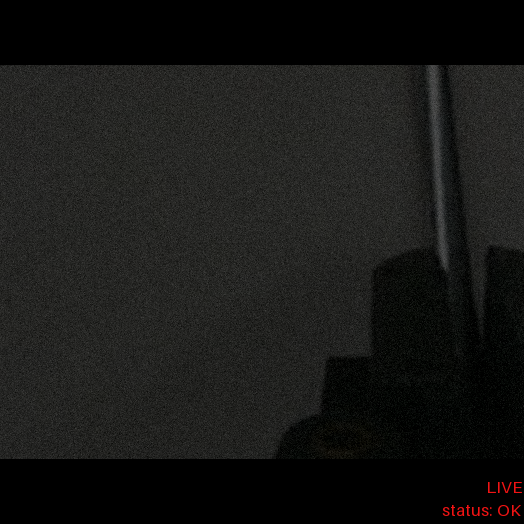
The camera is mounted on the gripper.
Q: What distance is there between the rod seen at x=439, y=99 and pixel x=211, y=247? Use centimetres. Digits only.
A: 4.1
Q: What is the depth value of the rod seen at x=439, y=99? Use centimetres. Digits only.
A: 11.6
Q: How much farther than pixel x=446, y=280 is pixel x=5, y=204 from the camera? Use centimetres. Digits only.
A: 2.6
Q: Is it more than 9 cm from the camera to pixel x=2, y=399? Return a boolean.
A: true
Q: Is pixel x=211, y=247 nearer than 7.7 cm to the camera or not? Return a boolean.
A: false
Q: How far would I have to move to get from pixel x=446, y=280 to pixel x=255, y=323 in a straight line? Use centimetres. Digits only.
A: 3.1
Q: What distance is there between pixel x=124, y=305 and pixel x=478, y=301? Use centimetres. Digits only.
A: 5.0
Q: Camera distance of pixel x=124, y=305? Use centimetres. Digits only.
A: 11.6
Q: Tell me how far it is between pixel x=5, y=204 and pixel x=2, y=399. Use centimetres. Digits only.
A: 2.8
